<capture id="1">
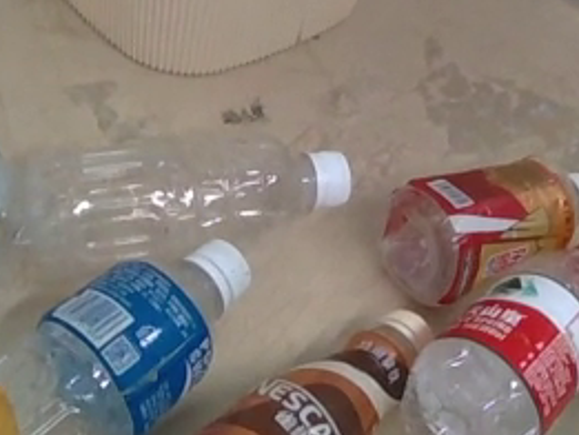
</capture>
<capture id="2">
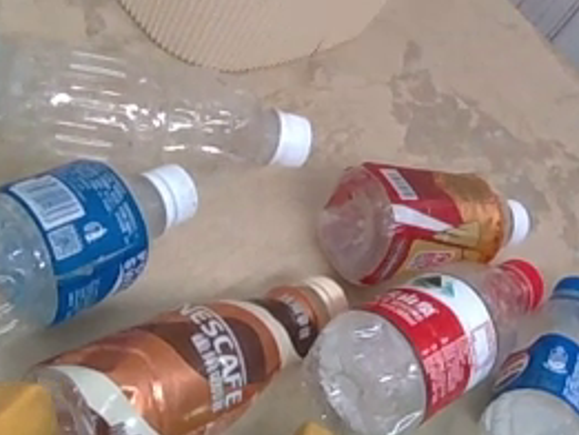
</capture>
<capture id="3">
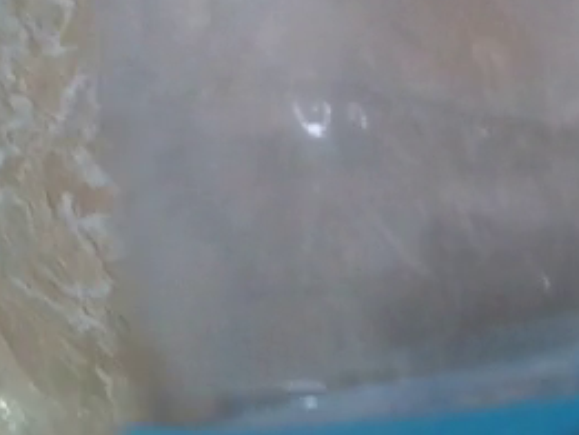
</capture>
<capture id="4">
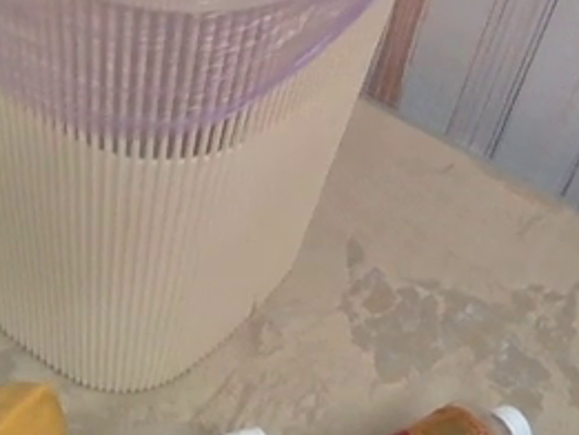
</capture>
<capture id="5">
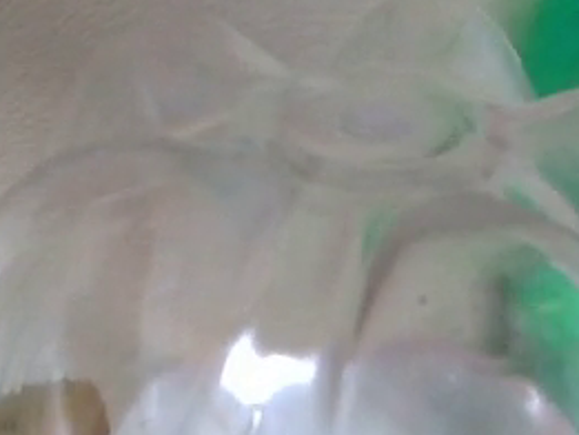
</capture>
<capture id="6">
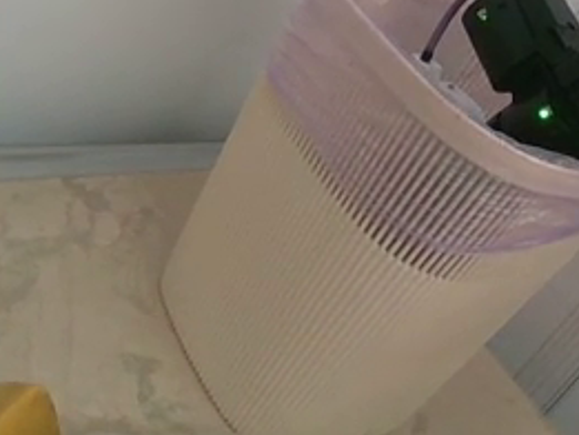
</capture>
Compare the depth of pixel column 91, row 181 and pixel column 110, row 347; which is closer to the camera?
pixel column 110, row 347

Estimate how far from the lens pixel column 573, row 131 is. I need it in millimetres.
553 mm

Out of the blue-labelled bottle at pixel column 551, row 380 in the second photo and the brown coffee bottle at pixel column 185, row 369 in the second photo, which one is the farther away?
the blue-labelled bottle

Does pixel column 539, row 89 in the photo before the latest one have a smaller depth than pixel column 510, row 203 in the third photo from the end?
yes

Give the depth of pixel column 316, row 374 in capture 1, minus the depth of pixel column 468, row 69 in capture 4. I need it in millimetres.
-383 mm

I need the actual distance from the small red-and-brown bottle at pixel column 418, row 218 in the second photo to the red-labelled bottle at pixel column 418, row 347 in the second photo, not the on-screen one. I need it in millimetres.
83 mm

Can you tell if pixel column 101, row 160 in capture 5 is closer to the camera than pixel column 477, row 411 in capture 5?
no

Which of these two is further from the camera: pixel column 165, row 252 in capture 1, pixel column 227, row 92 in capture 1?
pixel column 227, row 92 in capture 1

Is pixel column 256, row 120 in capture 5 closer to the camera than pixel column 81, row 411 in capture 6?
yes

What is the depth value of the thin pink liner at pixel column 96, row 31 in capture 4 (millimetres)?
320 mm

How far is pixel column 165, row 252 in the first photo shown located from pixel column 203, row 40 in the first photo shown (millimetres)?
162 mm

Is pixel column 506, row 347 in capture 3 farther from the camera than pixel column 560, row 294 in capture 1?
no

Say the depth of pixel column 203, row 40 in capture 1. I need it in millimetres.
527 mm

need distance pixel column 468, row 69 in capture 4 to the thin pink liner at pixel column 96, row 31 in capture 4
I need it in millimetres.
502 mm

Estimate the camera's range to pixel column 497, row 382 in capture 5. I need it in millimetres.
66 mm

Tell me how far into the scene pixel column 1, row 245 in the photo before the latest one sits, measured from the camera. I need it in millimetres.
136 mm

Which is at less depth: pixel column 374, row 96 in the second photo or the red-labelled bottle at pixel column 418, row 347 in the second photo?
the red-labelled bottle at pixel column 418, row 347 in the second photo

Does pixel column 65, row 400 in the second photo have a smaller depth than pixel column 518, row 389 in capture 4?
yes

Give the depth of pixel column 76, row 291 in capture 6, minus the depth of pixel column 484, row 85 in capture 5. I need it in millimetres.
495 mm

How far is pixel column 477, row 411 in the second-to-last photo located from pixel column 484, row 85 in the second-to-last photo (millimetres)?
115 mm

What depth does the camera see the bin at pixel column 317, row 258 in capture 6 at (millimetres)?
561 mm

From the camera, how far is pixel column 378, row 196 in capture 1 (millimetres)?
515 mm

